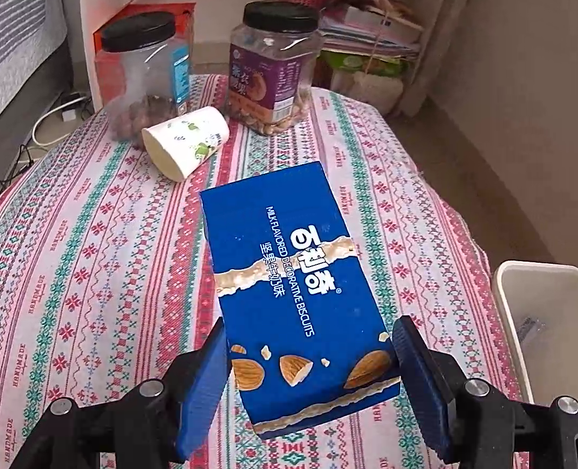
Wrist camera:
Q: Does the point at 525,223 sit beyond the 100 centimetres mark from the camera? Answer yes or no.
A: No
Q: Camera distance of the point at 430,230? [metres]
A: About 0.354 metres.
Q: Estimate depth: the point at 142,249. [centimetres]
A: Close to 29.2 centimetres.
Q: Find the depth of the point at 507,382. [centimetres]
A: Depth: 23.9 centimetres.
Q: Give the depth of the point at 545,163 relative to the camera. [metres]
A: About 0.605 metres from the camera.
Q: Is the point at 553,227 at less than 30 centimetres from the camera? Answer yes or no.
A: No
